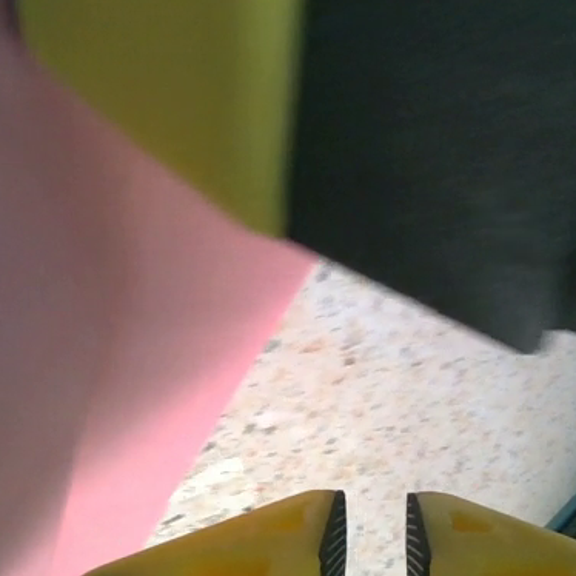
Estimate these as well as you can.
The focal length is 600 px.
Q1. Does the hand's line of travel pass the pink paper @ (31, 362) at a distance of 2 cm or less? Answer yes or no.
A1. no

